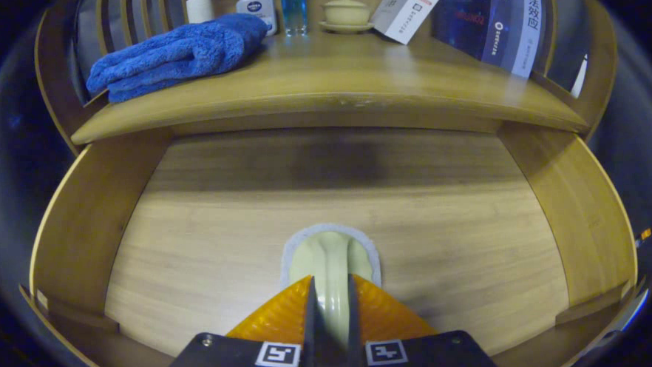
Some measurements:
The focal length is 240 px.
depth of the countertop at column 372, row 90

The countertop at column 372, row 90 sits 13.4cm from the camera.

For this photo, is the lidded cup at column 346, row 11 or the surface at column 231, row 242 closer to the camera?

When the lidded cup at column 346, row 11 and the surface at column 231, row 242 are compared by distance to the camera, the closer is the surface at column 231, row 242.

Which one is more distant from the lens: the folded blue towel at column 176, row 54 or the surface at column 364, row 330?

Comparing how far the folded blue towel at column 176, row 54 and the surface at column 364, row 330 are from the camera, the farther is the folded blue towel at column 176, row 54.

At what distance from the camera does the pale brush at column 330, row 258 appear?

Relative to the camera, the pale brush at column 330, row 258 sits at a depth of 14.9cm.

